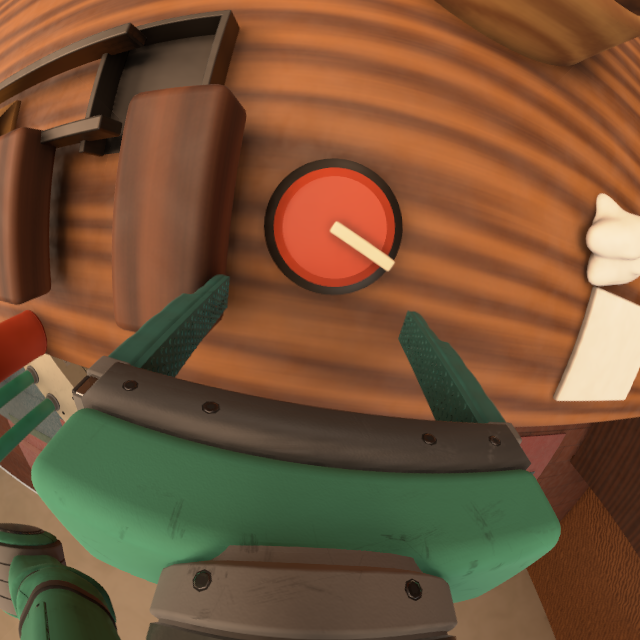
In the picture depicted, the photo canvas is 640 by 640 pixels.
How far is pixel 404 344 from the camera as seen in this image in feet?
0.659

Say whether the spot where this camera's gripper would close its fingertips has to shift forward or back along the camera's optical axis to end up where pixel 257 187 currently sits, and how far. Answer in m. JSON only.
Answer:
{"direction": "forward", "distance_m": 0.032}

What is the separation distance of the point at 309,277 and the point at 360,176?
90 mm

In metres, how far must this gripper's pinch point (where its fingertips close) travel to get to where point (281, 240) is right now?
0.062

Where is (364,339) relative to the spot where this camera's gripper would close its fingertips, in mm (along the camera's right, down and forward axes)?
(45, 27, 77)

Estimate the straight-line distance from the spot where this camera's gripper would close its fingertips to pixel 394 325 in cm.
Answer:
10.4

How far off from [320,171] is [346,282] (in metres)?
0.091

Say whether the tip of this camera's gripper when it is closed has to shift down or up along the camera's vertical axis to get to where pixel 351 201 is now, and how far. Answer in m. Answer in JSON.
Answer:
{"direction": "up", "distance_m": 0.081}

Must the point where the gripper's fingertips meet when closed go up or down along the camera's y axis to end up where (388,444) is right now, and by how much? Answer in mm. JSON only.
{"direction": "down", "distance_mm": 40}

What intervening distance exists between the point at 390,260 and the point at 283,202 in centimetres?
9.3

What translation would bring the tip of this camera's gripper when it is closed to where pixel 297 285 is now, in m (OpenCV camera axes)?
(-0.018, -0.023, 0.061)

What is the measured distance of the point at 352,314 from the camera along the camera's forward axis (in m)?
0.277

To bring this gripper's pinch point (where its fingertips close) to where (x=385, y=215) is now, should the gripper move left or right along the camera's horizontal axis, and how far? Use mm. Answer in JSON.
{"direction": "right", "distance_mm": 52}

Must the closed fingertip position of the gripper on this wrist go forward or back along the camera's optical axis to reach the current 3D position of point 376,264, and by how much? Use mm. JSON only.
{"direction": "forward", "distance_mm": 22}

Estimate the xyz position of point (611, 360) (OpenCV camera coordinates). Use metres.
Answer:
(0.424, 0.059, 0.281)

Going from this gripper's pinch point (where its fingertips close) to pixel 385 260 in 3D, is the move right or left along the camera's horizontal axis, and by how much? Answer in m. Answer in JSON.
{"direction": "right", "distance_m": 0.051}

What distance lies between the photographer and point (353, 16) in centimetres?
17.9

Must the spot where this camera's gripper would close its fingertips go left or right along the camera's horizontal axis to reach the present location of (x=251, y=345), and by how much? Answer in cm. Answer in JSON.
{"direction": "left", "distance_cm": 6.6}

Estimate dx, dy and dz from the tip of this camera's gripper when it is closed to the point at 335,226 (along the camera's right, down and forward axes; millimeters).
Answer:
(13, -60, 2)

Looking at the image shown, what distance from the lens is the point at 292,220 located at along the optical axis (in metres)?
0.217
